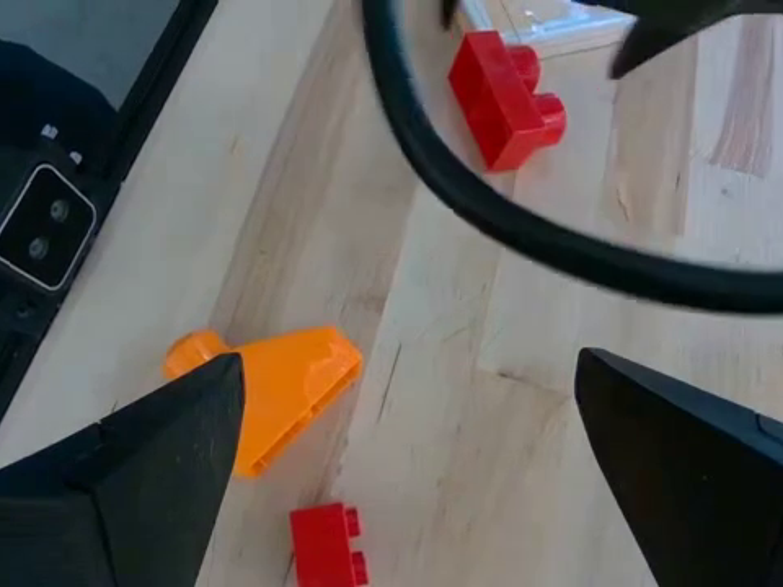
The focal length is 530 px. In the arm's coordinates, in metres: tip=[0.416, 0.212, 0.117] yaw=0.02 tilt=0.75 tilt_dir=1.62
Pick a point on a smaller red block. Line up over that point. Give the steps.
Smaller red block: at (327, 547)
Spot straight below the gripper: (405, 449)
Gap right in the picture ≈ -0.029 m
Gap up in the picture ≈ -0.035 m
Picture right, in the arm's axes = (cos(yaw), sin(yaw)) = (cos(0.02), sin(0.02)) = (1.000, 0.020)
Picture up, in the arm's axes = (-sin(yaw), cos(yaw)) = (-0.020, 1.000)
Move = gap right * picture right + gap up * picture up = -0.029 * (1.000, 0.020) + (-0.035) * (-0.020, 1.000) = (-0.028, -0.036) m
Target = tip + move = (0.416, 0.212) + (-0.028, -0.036) = (0.388, 0.176) m
Distance to move = sqrt((-0.028)^2 + (-0.036)^2) = 0.046 m
Lined up before the move (within 0.02 m)? 0.046 >= 0.02, so no
